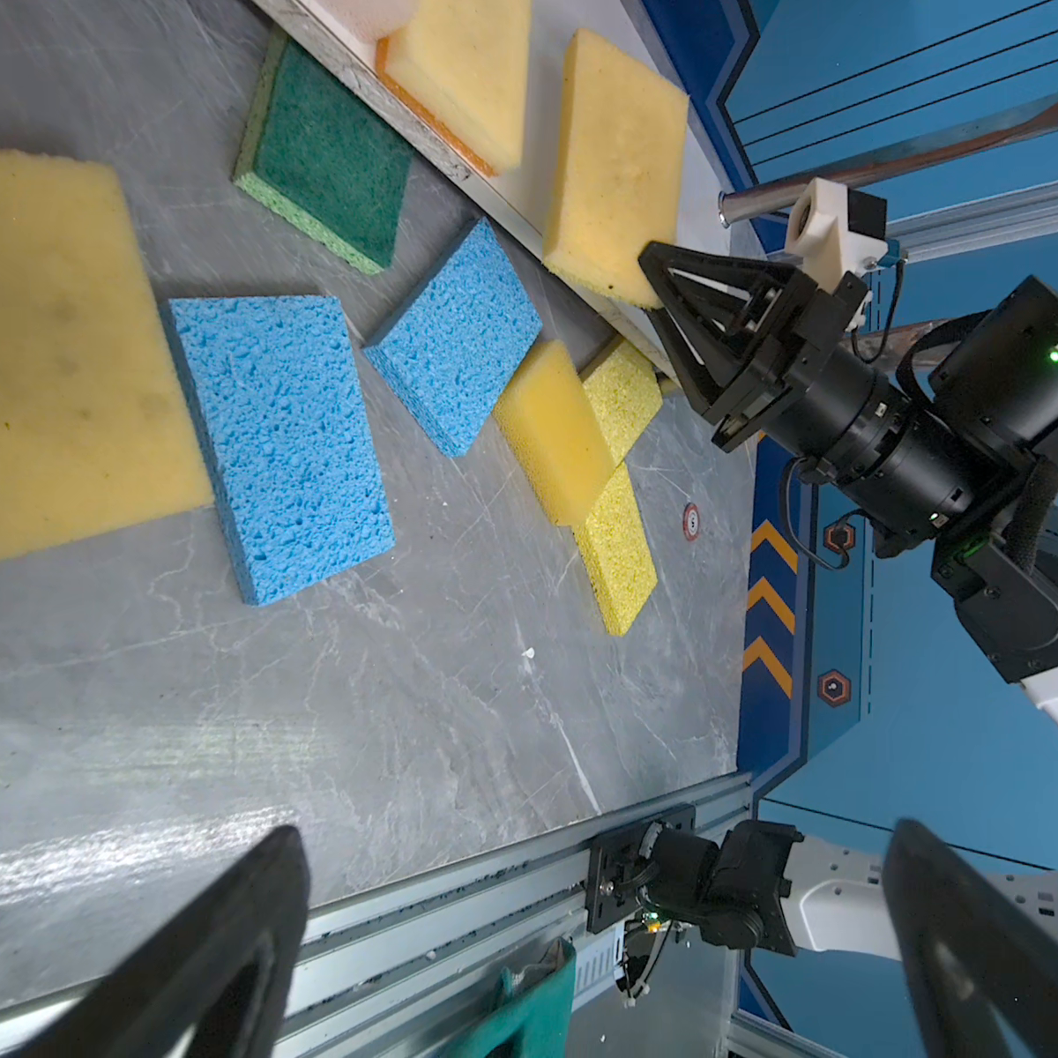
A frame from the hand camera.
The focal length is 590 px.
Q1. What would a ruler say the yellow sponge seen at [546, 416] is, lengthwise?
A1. I'd put the yellow sponge seen at [546, 416] at 113 millimetres.

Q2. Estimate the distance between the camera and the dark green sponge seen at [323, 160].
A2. Looks like 273 millimetres.

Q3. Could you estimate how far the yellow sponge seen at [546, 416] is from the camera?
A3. 404 millimetres.

